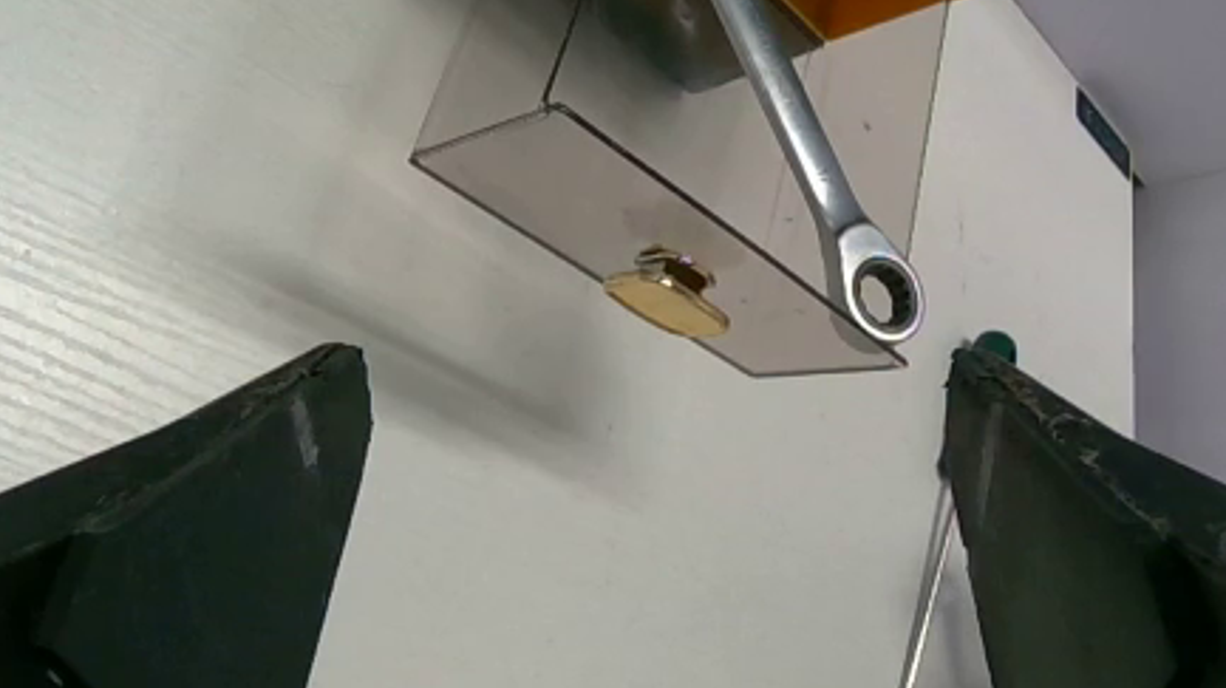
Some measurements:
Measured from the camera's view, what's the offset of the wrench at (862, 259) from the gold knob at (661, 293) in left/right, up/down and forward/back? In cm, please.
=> 6.4 cm to the right; 0.9 cm up; 3.9 cm forward.
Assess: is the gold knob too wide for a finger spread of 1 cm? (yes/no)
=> Yes.
